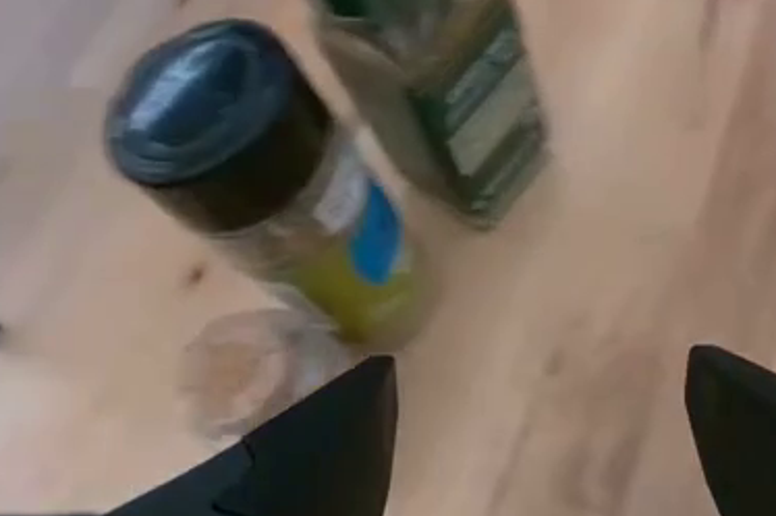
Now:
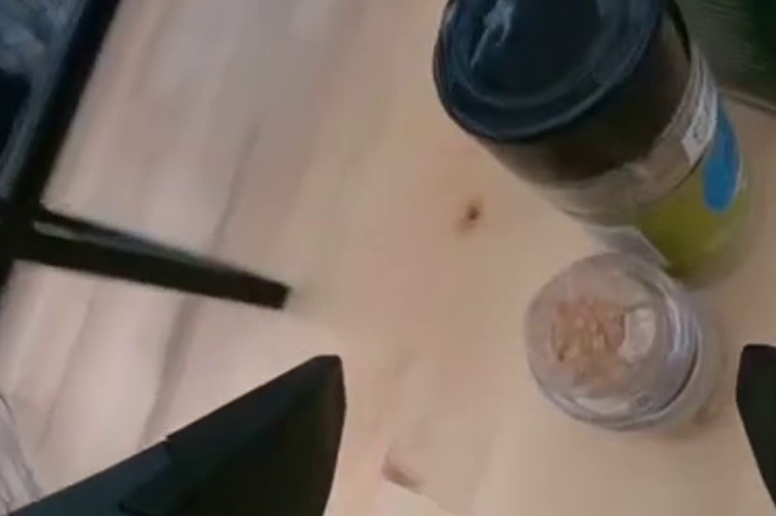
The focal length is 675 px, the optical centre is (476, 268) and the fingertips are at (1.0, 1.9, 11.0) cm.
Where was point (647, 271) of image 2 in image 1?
[308, 329]
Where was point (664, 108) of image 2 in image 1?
[294, 180]
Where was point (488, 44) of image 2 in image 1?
[154, 105]
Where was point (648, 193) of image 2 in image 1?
[292, 253]
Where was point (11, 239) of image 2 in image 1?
out of view
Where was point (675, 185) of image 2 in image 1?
[318, 250]
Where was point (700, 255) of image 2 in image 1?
[369, 325]
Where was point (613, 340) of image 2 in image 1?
[246, 379]
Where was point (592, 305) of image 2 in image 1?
[236, 349]
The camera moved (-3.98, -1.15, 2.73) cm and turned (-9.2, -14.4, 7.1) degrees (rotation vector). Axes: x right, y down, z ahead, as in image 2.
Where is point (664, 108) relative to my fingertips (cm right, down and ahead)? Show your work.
Same point in image 1: (294, 180)
Lens distortion: small
With the camera's turn undone = (294, 180) rotated by (9.2, 14.4, -7.1) degrees = (449, 85)
Parallax in x = 449 - 664 = -215 px
Pixels from centre = 449 - 476 = -27 px
Depth = (focal length × move right - pixels from centre × move ahead) / parallax = (675 × (-3.98) - (-27) × 2.73) / (-215) = (-2686.5 - (-73.71)) / (-215) = -2612.79 / (-215) = 12.2 cm
Right of the camera = (x - centre x) × depth / focal length = (664 - 476) × 12.2 / 675 = 3.4 cm
Down from the camera = (y - centre y) × depth / focal length = (108 - 268) × 12.2 / 675 = -2.9 cm
Offset = (right, down, depth) - fingertips = (3.4, -2.9, 12.2) - (1.0, 1.9, 11.0) = (2.4, -4.8, 1.2) cm
Between the fingers? no
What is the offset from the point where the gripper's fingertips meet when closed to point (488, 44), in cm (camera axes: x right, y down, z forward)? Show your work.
Same point in image 1: (154, 105)
Lens distortion: small
With the camera's turn undone = (154, 105) rotated by (9.2, 14.4, -7.1) degrees = (311, 34)
Parallax in x = 311 - 488 = -177 px
Pixels from centre = 311 - 476 = -165 px
Depth = (focal length × move right - pixels from centre × move ahead) / parallax = (675 × (-3.98) - (-165) × 2.73) / (-177) = (-2686.5 - (-450.45)) / (-177) = -2236.05 / (-177) = 12.6 cm
Right of the camera = (x - centre x) × depth / focal length = (488 - 476) × 12.6 / 675 = 0.2 cm
Down from the camera = (y - centre y) × depth / focal length = (44 - 268) × 12.6 / 675 = -4.2 cm
Offset = (right, down, depth) - fingertips = (0.2, -4.2, 12.6) - (1.0, 1.9, 11.0) = (-0.8, -6.1, 1.6) cm
Between the fingers? no
